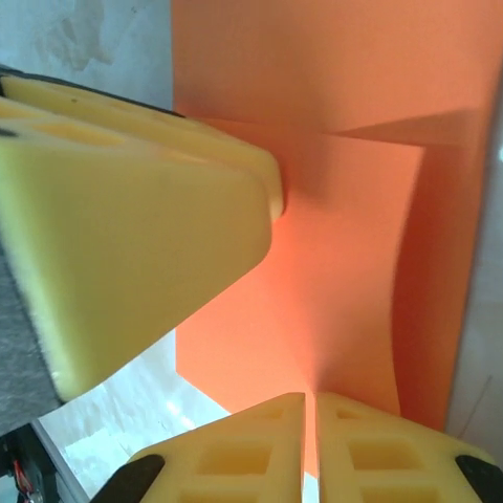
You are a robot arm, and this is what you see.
> In 3D, how far are the fingertips from the sheet near <351, 261> in cm? Answer in a sentence.
The straight-line distance between the gripper tips and the sheet near <351, 261> is 3.6 centimeters.
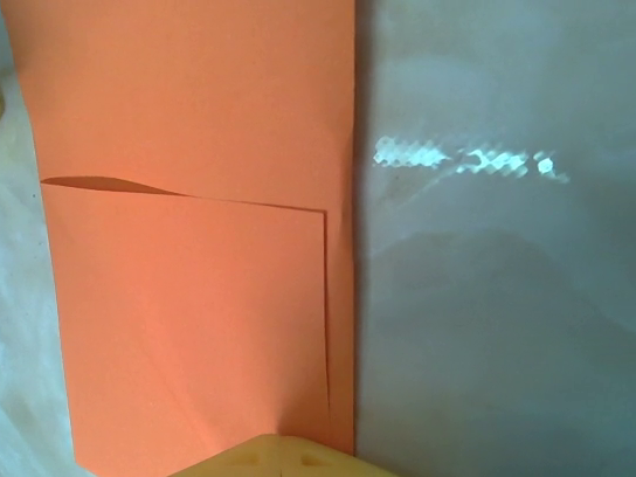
> In 3D, how far are the fingertips from the paper near <188, 292> in cm? Answer in a sentence.
The straight-line distance between the gripper tips and the paper near <188, 292> is 3.9 centimeters.
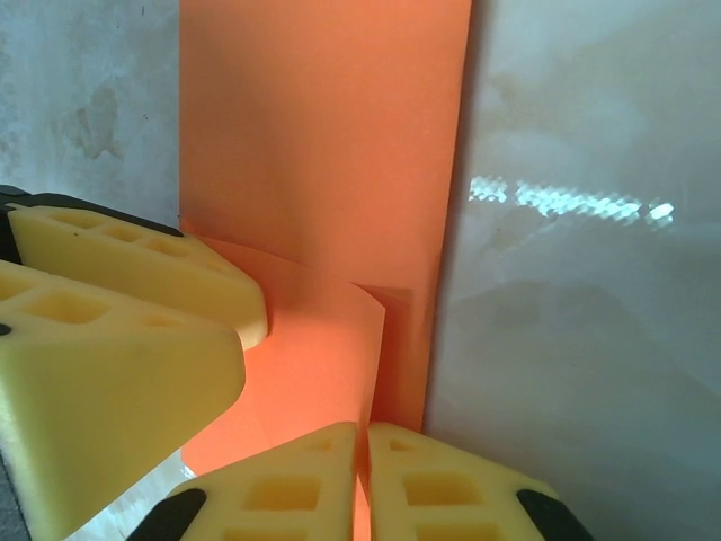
> In 3D, how far are the fingertips from the sheet near <326, 169> in cm? Answer in a sentence.
The straight-line distance between the gripper tips and the sheet near <326, 169> is 5.8 centimeters.
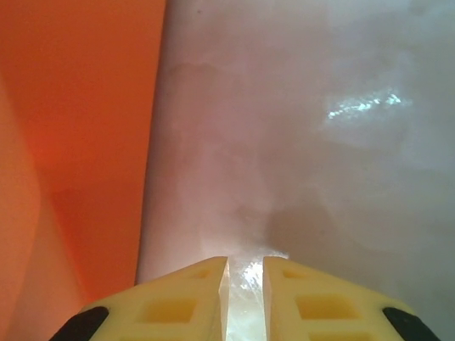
> In 3D, how far are the fingertips from the paper near <67, 83> in cm? Answer in a sentence.
The straight-line distance between the gripper tips and the paper near <67, 83> is 8.6 centimeters.
